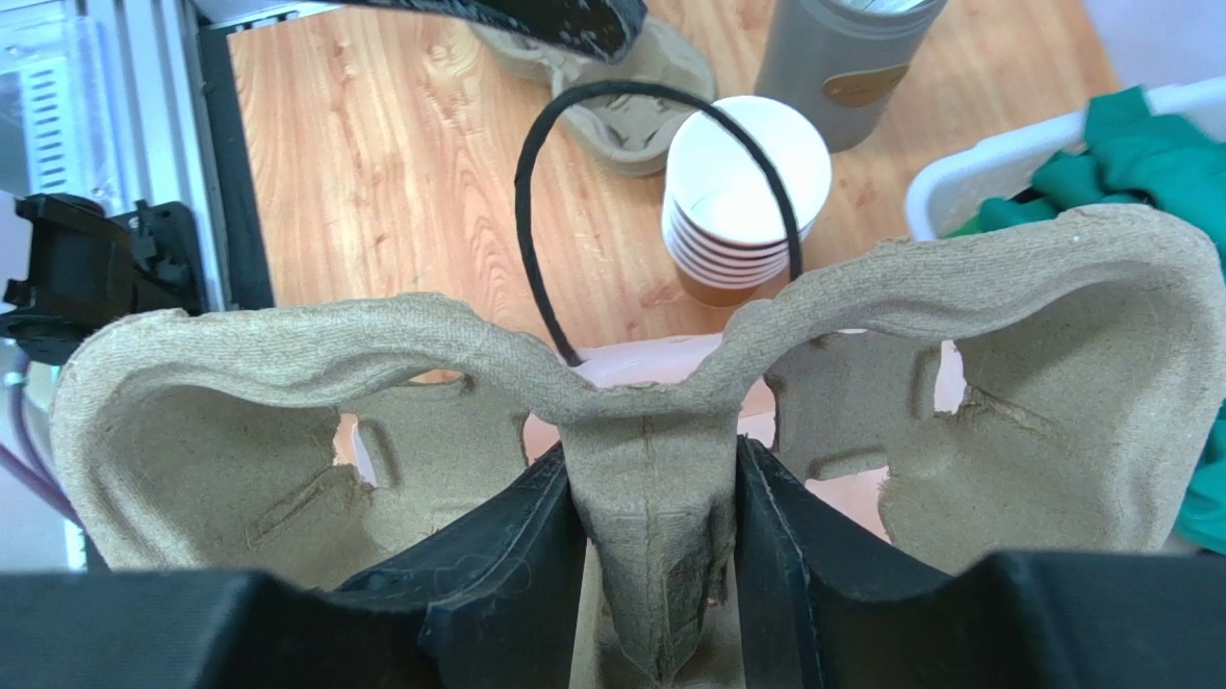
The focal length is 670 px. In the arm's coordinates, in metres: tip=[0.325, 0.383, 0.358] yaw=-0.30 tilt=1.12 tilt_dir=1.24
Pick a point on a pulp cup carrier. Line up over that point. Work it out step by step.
Pulp cup carrier: at (648, 468)
Going straight down, the gripper lands at: (654, 449)
Gap right in the image ≈ -0.003 m
Gap up in the image ≈ -0.008 m
Image right, in the arm's axes = (cos(yaw), sin(yaw)) = (cos(-0.30), sin(-0.30)) = (0.955, -0.296)
Image up, in the arm's axes = (-sin(yaw), cos(yaw)) = (0.296, 0.955)
Move = gap right * image right + gap up * image up = -0.003 * (0.955, -0.296) + (-0.008) * (0.296, 0.955) = (-0.005, -0.007) m
Target = tip + move = (0.325, 0.383) + (-0.005, -0.007) = (0.320, 0.376) m
Distance to move = sqrt((-0.005)^2 + (-0.007)^2) = 0.009 m
Lined up before moving (within 0.02 m)? 0.009 < 0.02, so yes
